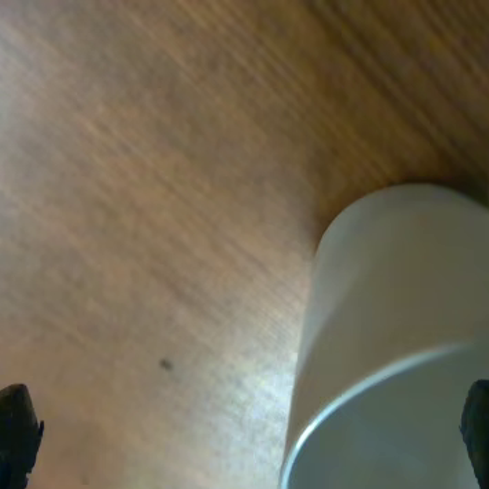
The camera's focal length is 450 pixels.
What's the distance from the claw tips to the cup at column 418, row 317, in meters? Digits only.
0.042
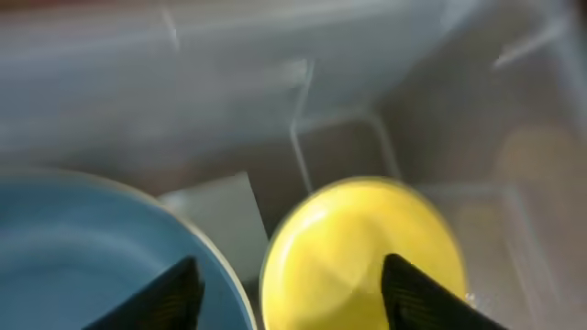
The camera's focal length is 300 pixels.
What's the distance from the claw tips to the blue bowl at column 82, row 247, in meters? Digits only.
0.134
